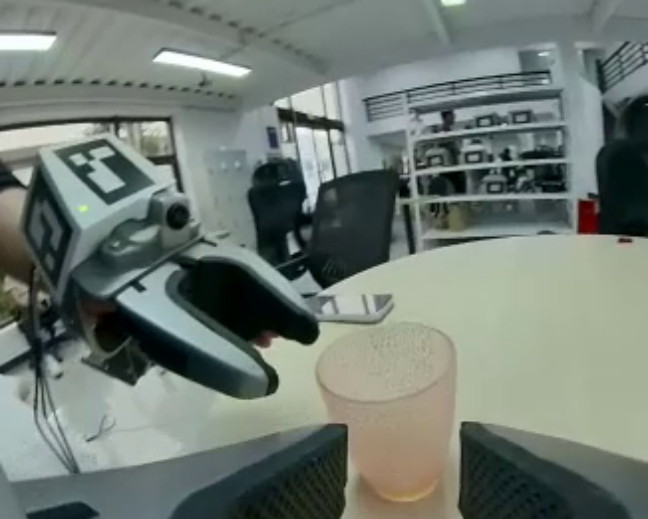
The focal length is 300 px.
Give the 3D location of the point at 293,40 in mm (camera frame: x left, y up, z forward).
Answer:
(521, 2801, 3538)

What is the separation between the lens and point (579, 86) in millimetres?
2654

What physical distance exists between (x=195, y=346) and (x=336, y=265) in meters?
1.128

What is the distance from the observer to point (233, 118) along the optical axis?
5.648m

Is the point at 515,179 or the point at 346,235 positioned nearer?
the point at 346,235

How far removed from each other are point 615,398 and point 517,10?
4.470 m

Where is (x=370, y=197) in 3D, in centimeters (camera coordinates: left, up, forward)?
(-18.1, 25.0, 119.3)

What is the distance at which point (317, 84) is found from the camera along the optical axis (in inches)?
183.04

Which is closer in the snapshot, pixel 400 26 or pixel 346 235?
pixel 346 235

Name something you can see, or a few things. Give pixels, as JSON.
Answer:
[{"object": "cup", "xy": [390, 410]}]

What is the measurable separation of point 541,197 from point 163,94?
565.4cm

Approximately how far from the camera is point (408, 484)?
17.2 centimetres

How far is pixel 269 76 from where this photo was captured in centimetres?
452.9

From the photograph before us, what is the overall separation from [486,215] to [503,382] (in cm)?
452.2

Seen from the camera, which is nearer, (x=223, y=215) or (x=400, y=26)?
(x=400, y=26)

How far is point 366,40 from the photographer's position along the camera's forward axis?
369.9 centimetres

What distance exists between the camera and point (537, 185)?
318.9 cm

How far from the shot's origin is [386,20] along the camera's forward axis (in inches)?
123.37
